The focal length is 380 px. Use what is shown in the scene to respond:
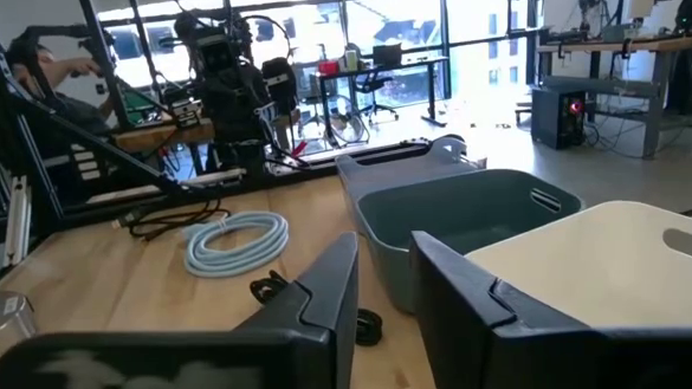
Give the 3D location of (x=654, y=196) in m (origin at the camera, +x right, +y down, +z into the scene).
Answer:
(1.797, 0.014, 2.187)

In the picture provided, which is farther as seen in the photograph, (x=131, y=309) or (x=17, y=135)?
(x=17, y=135)

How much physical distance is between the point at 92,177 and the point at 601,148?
338.2cm

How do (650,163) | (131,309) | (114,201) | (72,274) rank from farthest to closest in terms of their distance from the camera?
1. (650,163)
2. (114,201)
3. (72,274)
4. (131,309)

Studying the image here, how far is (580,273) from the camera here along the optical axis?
33.9 centimetres

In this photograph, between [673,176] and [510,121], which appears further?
[510,121]

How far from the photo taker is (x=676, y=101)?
9.087 feet

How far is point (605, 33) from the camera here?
3.061m

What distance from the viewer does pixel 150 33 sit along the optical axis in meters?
3.645

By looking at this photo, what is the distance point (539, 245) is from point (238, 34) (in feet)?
1.693

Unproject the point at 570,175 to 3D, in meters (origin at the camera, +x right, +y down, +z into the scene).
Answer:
(1.544, -0.130, 2.608)

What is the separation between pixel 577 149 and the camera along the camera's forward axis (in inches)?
120.26

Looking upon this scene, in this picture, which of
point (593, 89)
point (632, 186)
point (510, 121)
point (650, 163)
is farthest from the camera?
point (510, 121)

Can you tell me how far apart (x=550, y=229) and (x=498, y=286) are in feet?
0.983

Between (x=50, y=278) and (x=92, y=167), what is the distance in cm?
123.0

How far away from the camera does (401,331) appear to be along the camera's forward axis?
1.128ft

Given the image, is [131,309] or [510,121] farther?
[510,121]

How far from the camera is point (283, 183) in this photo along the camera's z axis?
2.472 ft

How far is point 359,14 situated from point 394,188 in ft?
12.970

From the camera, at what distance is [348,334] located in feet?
0.253

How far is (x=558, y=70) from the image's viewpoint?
3.452 m

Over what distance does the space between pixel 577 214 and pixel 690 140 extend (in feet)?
11.547

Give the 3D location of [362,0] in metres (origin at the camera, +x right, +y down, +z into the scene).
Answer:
(0.169, -1.979, 3.900)
